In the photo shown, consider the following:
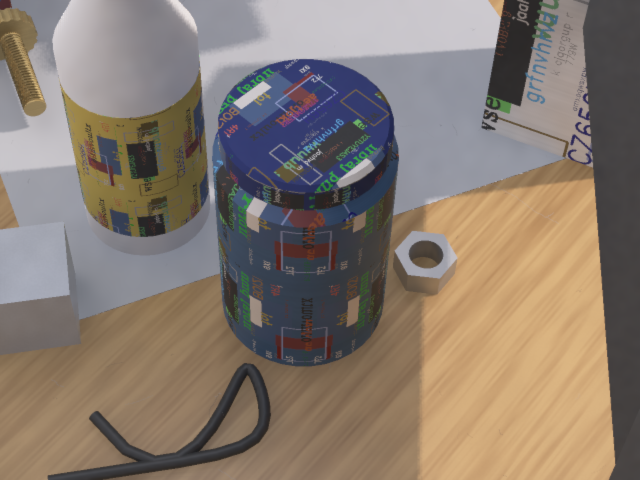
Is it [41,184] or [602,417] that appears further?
[41,184]

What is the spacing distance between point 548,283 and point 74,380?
0.23m

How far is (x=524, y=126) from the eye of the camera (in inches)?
26.41

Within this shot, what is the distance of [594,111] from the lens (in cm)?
55.7

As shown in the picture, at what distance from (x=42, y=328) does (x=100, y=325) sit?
31 mm

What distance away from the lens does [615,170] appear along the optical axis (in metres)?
0.50

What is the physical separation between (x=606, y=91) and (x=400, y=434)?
17.2 cm

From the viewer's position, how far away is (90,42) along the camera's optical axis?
1.756 ft

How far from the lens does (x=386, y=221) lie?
0.54 m

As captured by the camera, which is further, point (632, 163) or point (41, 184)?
point (41, 184)

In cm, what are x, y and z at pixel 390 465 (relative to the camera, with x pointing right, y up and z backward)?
(3.0, -9.7, -57.3)

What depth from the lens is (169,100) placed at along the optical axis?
557mm

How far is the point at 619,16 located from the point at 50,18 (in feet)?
1.11

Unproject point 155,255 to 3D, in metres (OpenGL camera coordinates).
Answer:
(-0.079, -0.007, -0.635)

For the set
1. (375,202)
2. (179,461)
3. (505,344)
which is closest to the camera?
(375,202)

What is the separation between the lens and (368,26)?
729mm

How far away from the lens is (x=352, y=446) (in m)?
0.58
